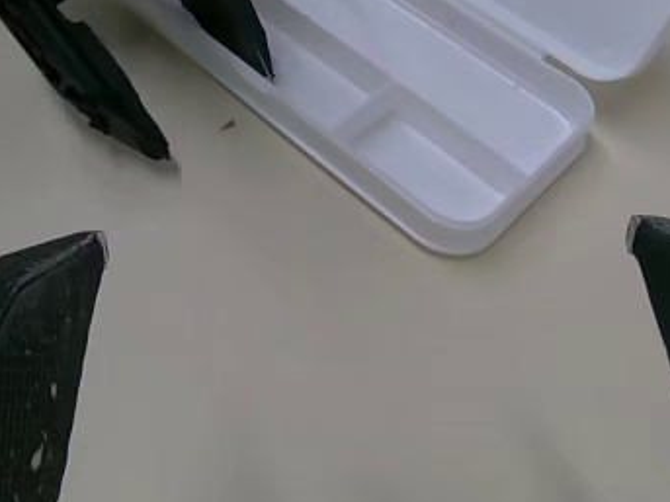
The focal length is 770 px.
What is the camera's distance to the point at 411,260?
25.3 cm

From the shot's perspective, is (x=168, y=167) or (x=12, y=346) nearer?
(x=12, y=346)

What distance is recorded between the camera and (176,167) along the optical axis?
0.259m

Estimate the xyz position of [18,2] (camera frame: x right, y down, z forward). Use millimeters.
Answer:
(-103, -81, 240)

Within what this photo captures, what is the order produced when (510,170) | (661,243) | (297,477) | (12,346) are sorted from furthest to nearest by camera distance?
(510,170) > (297,477) > (661,243) > (12,346)

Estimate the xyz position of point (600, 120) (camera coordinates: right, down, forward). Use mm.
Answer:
(100, -50, 293)

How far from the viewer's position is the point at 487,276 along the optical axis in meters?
0.253

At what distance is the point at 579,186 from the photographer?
27.6cm

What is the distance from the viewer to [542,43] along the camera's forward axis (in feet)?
0.978

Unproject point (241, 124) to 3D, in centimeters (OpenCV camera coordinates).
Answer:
(-3.3, -4.5, 27.1)

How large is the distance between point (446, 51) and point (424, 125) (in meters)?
0.051

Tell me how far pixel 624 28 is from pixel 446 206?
0.334 ft

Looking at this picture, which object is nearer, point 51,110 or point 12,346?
point 12,346

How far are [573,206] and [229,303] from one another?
124 mm

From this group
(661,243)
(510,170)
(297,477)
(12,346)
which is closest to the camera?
(12,346)

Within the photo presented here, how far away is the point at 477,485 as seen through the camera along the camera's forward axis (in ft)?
0.713

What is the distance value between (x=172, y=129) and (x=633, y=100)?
0.177 m

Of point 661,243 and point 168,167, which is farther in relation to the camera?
point 168,167

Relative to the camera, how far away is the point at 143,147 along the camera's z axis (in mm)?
252

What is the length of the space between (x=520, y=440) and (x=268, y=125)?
13.2 cm

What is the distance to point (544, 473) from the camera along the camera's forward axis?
219 mm

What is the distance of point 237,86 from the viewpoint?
27.5 cm
